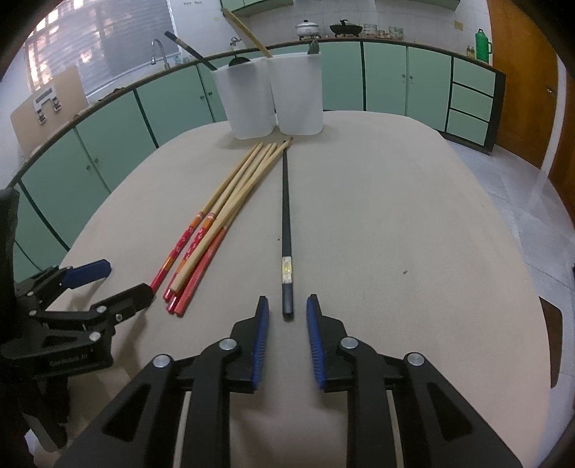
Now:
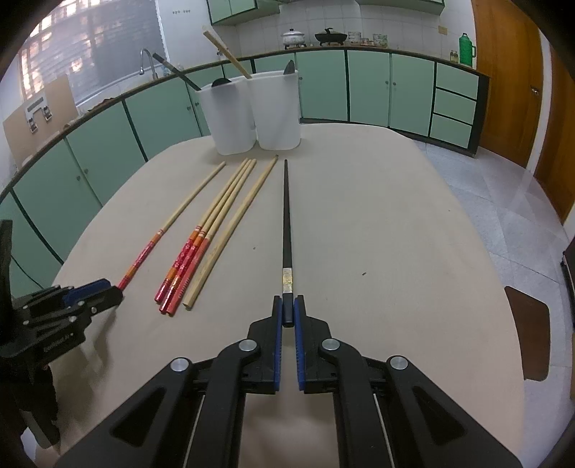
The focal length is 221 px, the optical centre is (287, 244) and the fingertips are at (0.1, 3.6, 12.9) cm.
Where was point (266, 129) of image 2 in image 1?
[288, 113]
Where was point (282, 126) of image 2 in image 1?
[305, 109]
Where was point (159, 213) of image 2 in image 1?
[170, 200]
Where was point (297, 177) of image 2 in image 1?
[318, 163]
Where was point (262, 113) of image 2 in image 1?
[284, 95]
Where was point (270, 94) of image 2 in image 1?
[293, 74]
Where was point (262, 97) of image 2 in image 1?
[284, 78]
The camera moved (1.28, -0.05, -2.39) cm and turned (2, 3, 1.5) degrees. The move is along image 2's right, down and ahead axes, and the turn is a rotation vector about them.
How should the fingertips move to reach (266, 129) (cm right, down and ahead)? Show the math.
In image 1: (288, 113)
Lens distortion: too large to triangulate
Depth: about 29.7 cm
Right of the camera: about -3.2 cm
Down from the camera: about -17.2 cm
From the fingertips = (right, down, depth) - fingertips = (-3.2, -17.2, 29.7) - (0.1, 3.6, 12.9) = (-3.3, -20.8, 16.8) cm
Between the fingers? no
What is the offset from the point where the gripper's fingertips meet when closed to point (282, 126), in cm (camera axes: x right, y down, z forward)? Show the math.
In image 1: (305, 109)
Lens distortion: too large to triangulate
Depth: about 28.9 cm
Right of the camera: about -0.7 cm
Down from the camera: about -17.3 cm
From the fingertips = (right, down, depth) - fingertips = (-0.7, -17.3, 28.9) - (0.1, 3.6, 12.9) = (-0.8, -20.9, 16.0) cm
Between the fingers? no
